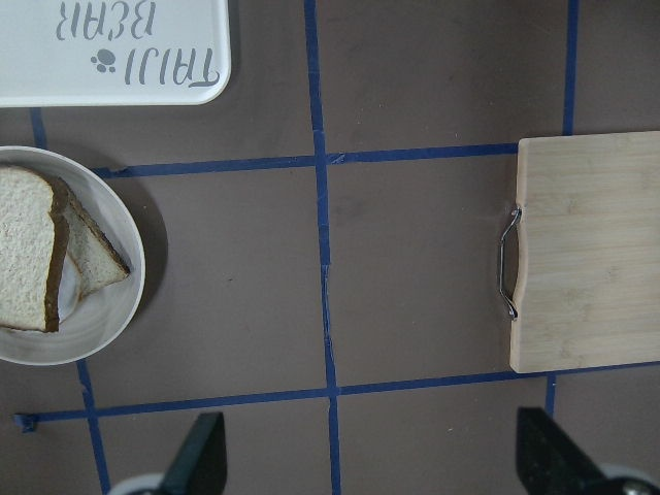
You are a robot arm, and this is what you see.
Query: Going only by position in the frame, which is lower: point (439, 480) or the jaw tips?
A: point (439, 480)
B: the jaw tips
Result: A
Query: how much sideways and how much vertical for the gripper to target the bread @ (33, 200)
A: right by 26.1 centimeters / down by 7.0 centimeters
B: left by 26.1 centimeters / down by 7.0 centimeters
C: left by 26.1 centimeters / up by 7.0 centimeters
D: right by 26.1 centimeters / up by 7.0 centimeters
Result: C
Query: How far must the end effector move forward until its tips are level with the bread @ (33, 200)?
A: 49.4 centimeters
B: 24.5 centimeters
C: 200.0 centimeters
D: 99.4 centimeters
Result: B
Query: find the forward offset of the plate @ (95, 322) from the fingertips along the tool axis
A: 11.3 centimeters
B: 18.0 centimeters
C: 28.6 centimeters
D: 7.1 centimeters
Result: C
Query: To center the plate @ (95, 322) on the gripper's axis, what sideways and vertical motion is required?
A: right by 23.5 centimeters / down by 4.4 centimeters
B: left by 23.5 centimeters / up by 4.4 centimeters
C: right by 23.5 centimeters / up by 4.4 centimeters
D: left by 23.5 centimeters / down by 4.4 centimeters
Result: D
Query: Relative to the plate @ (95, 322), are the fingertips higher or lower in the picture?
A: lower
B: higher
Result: A
